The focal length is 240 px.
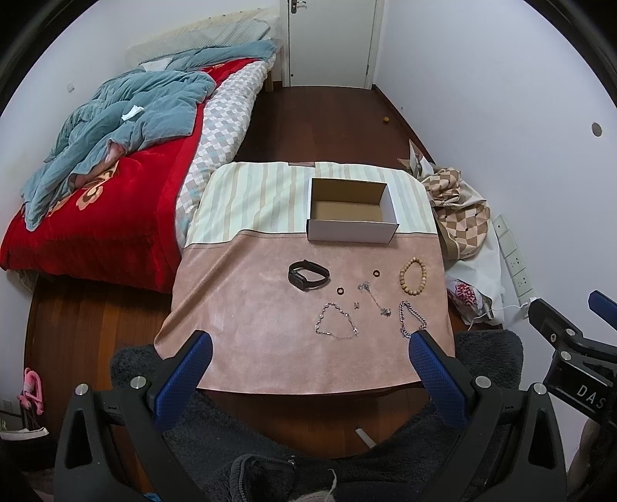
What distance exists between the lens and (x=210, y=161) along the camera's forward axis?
621 mm

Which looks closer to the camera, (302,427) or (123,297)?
(302,427)

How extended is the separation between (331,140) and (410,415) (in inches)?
63.31

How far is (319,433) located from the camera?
0.685 meters

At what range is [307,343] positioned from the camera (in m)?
0.400

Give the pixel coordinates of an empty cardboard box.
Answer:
[352,215]

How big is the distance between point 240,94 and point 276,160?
0.492m

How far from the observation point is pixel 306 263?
46.4 centimetres

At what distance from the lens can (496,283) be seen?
717 mm

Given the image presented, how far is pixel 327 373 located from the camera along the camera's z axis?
375mm

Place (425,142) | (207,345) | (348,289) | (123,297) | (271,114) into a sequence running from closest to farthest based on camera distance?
(207,345) → (348,289) → (123,297) → (425,142) → (271,114)

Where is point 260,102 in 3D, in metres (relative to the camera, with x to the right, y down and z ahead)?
(-0.450, -1.427, 1.747)

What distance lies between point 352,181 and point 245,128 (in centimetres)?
56.9

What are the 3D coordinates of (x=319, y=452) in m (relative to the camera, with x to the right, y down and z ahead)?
(0.032, 0.684, 0.646)

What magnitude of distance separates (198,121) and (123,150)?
30.9cm

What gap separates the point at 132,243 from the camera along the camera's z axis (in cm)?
52.1

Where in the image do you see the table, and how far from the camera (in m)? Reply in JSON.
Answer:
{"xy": [247, 332], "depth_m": 0.405}

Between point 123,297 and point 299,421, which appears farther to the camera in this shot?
point 123,297

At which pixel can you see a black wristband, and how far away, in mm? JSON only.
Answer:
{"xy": [309, 274], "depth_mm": 466}

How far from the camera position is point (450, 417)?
6.3cm
